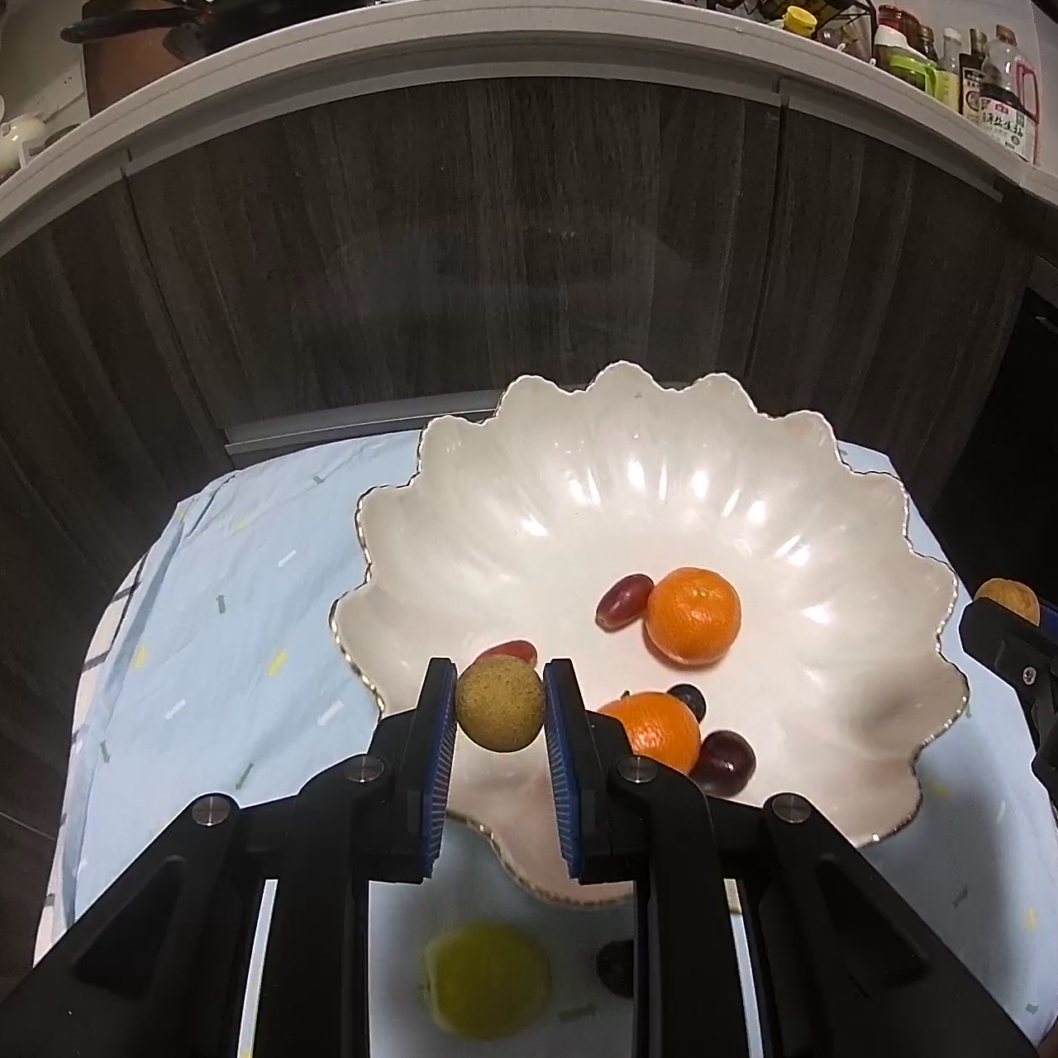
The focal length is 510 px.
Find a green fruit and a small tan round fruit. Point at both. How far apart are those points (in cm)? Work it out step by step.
Green fruit: pixel (484, 974), depth ≈ 12.1 cm
Small tan round fruit: pixel (498, 693), depth ≈ 10.6 cm
Offset across the image ≈ 10.6 cm
Depth offset = 12.1 − 10.6 = 1.5 cm
Distance = √(offset across the image² + depth offset²) = √(10.6² + 1.5²) = 10.7 cm
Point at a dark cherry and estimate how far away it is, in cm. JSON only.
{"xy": [617, 955], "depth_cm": 13.8}
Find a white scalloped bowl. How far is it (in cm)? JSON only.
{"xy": [526, 511], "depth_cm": 29.0}
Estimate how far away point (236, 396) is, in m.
0.48
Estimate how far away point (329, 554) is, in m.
0.30
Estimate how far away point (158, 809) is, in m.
0.19
